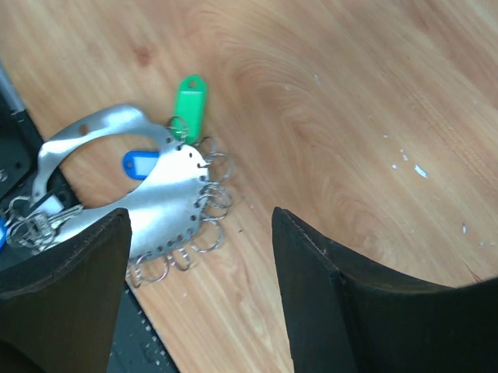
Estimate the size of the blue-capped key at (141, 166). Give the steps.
Real size ≈ 2.2 cm
Endpoints: (141, 150), (141, 179)
Size in pixels = 179 - 150 = 29 px
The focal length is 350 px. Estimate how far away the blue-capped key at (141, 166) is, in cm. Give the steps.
Depth = focal length × real size / size in pixels = 350 × 2.2 / 29 = 26.6 cm
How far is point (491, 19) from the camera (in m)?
0.181
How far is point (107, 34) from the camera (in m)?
0.271
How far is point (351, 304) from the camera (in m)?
0.068
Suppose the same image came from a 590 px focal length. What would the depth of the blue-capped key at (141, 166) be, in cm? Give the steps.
Depth = focal length × real size / size in pixels = 590 × 2.2 / 29 = 44.8 cm
